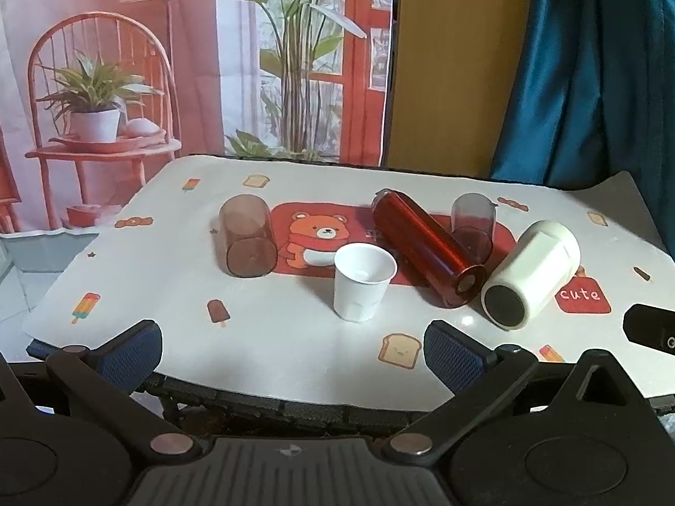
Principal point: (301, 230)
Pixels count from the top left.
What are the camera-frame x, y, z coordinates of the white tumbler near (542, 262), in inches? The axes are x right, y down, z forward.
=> (11.2, 1.6, 15.6)
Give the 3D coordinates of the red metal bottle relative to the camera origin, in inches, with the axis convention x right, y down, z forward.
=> (5.9, 0.1, 20.0)
